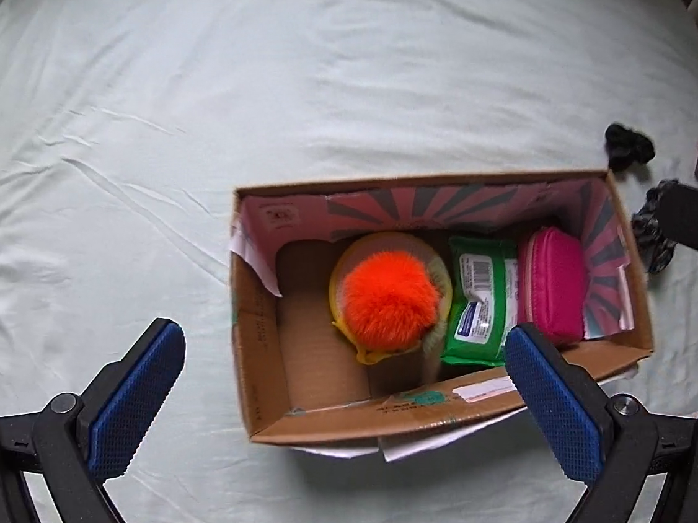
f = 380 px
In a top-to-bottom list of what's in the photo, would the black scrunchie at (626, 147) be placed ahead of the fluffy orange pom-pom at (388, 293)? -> yes
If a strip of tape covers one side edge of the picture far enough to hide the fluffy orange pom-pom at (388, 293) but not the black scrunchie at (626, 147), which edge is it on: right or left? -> left
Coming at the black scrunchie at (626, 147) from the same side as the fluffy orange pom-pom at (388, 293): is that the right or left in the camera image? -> left
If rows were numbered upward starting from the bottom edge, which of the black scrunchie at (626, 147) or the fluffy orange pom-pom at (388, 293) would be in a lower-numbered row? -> the fluffy orange pom-pom
